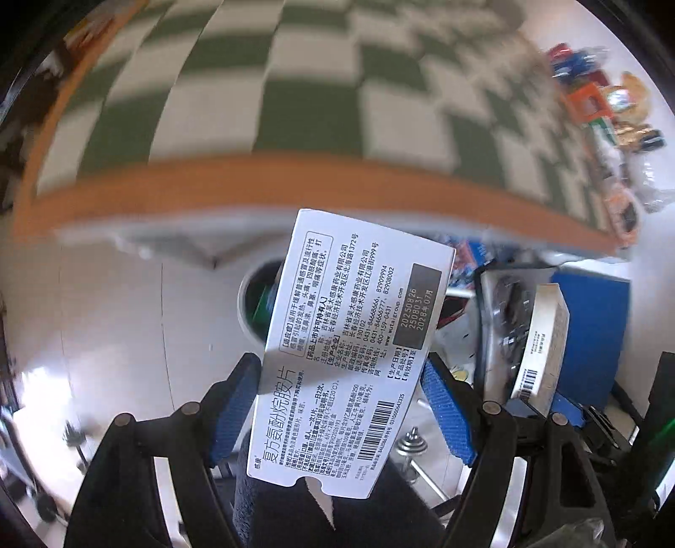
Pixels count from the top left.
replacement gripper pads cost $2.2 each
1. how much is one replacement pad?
$2.2 each
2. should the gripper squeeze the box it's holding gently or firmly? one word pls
Gently
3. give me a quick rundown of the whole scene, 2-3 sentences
A black and blue two-jaw gripper is holding up a white carton covered in Chinese text with a barcode. Behind it is a green and white checkered surface with an orange-brown edge, above a pale tiled floor. Assorted clutter sits on the right, including another small box and something flat and blue.
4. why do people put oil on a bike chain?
Oil cuts friction and wear between the links and helps keep rust away.
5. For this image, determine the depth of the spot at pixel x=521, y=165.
Around 19.7 centimeters.
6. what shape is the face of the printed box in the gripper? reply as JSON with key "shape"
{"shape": "rectangle"}
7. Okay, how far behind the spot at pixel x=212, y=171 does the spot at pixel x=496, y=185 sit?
Around 5.5 centimeters deeper.
